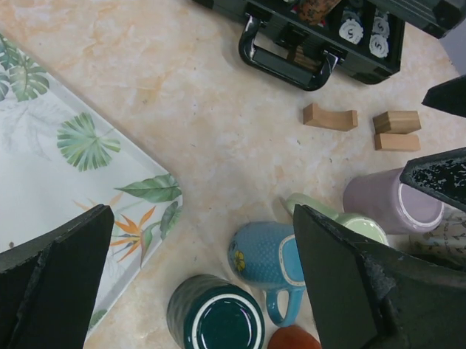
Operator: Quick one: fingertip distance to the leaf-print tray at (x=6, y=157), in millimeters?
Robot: Approximately 299 millimeters.
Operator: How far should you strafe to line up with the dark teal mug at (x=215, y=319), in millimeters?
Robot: 13 millimeters right, more or less.
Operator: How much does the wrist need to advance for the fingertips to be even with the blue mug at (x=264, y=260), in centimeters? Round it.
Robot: 6 centimeters more.
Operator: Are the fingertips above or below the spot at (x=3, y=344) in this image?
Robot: In the image, the fingertips are above the spot at (x=3, y=344).
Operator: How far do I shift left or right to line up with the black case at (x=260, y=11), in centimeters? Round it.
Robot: It comes to 8 centimeters right.
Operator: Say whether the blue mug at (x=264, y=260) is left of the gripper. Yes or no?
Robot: no
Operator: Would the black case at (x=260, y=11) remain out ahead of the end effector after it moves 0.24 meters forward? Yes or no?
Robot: yes
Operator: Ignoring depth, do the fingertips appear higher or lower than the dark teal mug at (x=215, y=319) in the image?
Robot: The fingertips are higher in the image.
